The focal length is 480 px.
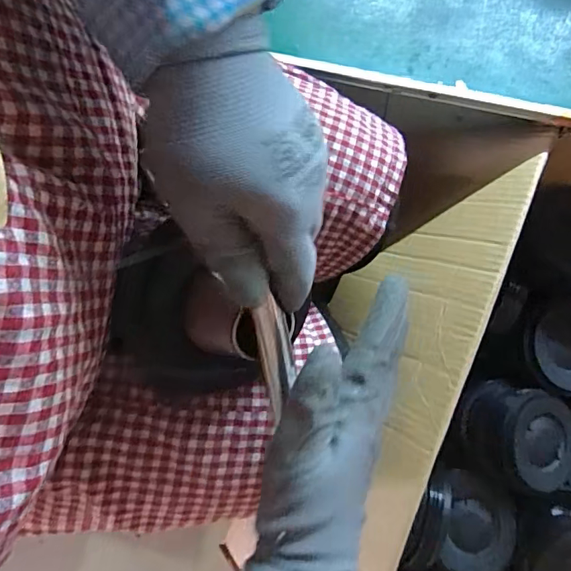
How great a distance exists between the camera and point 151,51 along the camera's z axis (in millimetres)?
178

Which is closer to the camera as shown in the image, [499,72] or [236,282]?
[236,282]

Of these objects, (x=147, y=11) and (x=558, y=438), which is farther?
(x=558, y=438)

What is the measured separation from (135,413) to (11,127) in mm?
207

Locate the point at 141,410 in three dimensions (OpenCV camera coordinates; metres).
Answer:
(-0.093, 0.080, 0.348)

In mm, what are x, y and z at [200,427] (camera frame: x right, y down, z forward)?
(-55, 93, 351)

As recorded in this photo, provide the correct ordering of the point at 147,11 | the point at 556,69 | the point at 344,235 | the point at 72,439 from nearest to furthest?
1. the point at 147,11
2. the point at 72,439
3. the point at 344,235
4. the point at 556,69

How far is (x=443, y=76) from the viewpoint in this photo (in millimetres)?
461

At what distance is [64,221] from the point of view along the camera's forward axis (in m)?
0.225

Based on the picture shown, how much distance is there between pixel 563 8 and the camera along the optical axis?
1.492 feet

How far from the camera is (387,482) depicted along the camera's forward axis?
1.509 ft

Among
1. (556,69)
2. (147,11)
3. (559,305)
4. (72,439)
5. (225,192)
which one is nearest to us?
(147,11)

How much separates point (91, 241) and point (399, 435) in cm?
34.5

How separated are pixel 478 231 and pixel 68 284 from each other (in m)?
0.405

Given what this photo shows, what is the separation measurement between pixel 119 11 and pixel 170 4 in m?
0.024

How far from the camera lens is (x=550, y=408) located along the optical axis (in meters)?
0.605

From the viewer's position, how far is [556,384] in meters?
0.602

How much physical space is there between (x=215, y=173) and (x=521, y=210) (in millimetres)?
380

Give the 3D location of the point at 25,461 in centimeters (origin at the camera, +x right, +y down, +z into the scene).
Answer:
(-10.2, 6.8, 21.5)

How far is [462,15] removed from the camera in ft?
1.542

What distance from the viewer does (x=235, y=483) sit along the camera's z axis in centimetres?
36.5

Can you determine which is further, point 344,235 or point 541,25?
point 541,25

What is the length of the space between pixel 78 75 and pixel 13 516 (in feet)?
0.672
